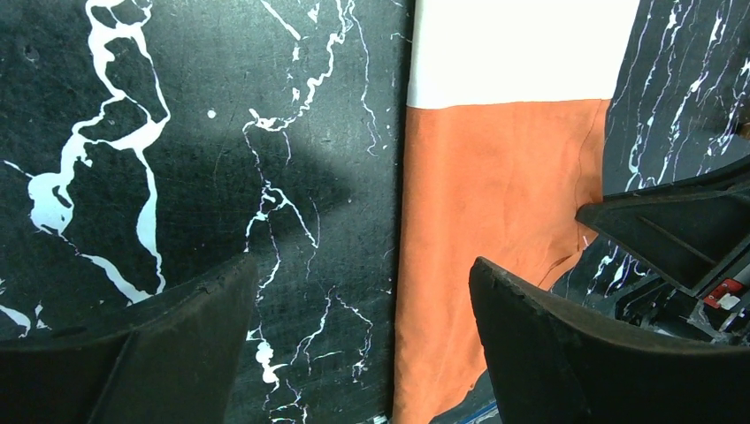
Is the rust-orange cloth at x=516, y=61 less than 20 cm away from the gripper tips or not?
[a] Yes [b] No
a
